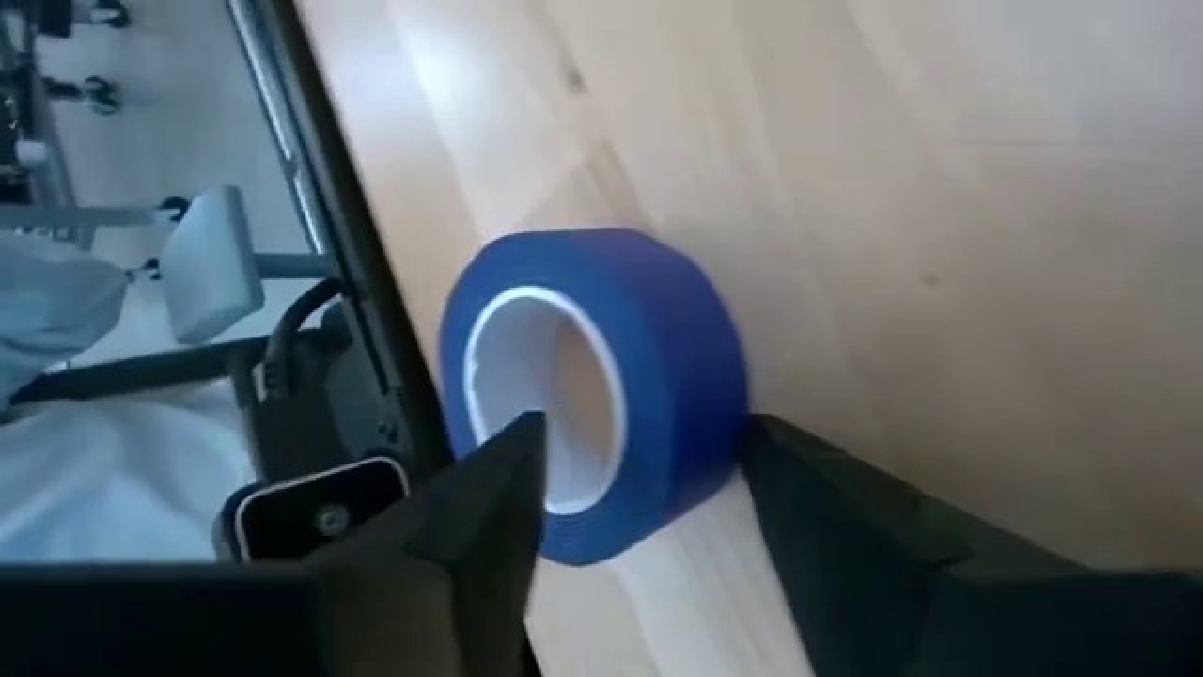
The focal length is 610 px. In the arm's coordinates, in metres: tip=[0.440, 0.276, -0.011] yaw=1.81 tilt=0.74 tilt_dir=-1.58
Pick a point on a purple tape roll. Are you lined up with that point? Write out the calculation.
Purple tape roll: at (638, 358)
Going straight down, the gripper lands at: (657, 439)
Offset right in the picture ≈ 0.002 m
Offset up in the picture ≈ 0.017 m
Picture right, in the arm's axes = (cos(yaw), sin(yaw)) = (cos(1.81), sin(1.81)) = (-0.237, 0.972)
Picture up, in the arm's axes = (-sin(yaw), cos(yaw)) = (-0.972, -0.237)
Move = offset right * picture right + offset up * picture up = 0.002 * (-0.237, 0.972) + 0.017 * (-0.972, -0.237) = (-0.017, -0.002) m
Goal = tip + move = (0.440, 0.276) + (-0.017, -0.002) = (0.423, 0.274) m
Length of the move = sqrt((-0.017)^2 + (-0.002)^2) = 0.017 m
Lined up (within 0.02 m)? 0.017 < 0.02, so yes
